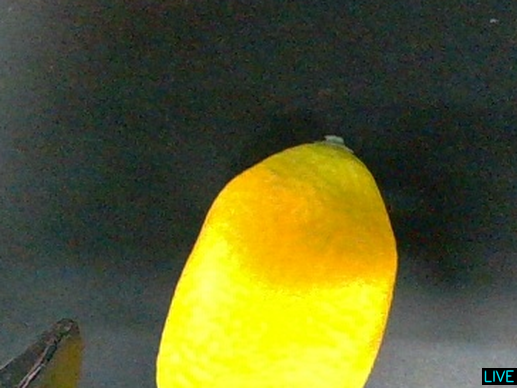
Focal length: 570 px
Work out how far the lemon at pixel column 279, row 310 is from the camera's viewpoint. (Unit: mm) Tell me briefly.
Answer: I'd say 116 mm.
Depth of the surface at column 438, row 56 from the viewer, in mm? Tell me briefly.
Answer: Its depth is about 168 mm.
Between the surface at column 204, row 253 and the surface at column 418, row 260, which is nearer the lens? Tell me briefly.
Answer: The surface at column 204, row 253 is closer.
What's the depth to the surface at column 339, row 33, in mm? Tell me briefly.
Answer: It's 172 mm away.
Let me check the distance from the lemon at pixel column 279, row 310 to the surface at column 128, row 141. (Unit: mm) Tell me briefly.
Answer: My estimate is 84 mm.
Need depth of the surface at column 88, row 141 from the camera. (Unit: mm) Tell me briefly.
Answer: It's about 177 mm away.
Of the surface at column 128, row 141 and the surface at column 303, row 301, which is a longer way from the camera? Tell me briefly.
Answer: The surface at column 128, row 141, by depth.
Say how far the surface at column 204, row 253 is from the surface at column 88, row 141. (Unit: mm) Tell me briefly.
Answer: I get 71 mm.
